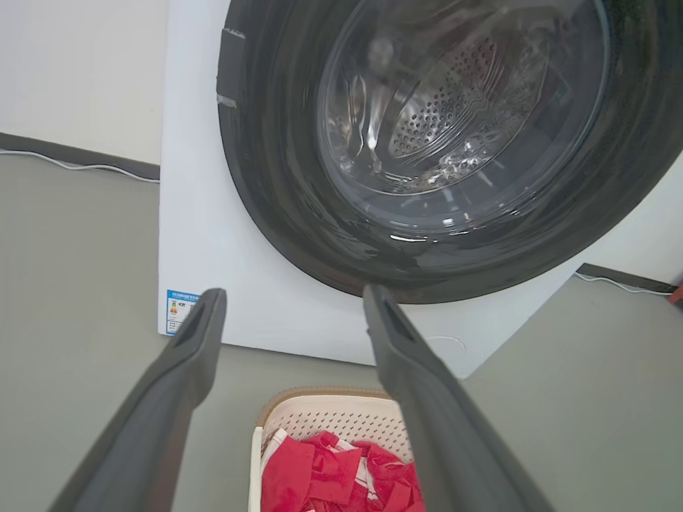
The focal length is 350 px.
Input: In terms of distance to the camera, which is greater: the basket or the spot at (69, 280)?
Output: the spot at (69, 280)
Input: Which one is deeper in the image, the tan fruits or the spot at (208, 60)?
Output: I can't tell, because I don't see any tan fruits.
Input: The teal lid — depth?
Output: I'd need a view that shows the teal lid, and this one doesn't.
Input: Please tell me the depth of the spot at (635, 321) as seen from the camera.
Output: Maybe 121.8 cm.
